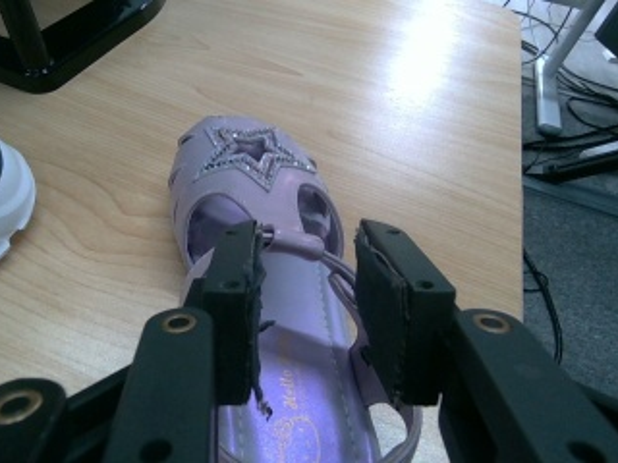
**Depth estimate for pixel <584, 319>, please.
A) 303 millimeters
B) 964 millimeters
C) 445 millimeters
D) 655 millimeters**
B

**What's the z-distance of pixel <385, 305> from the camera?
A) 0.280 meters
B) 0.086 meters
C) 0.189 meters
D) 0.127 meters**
B

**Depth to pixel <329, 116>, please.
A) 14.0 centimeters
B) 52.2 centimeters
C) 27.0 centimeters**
C

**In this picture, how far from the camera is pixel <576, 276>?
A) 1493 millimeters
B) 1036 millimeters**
B

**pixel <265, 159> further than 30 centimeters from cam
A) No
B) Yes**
A

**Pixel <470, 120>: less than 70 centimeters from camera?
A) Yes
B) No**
A

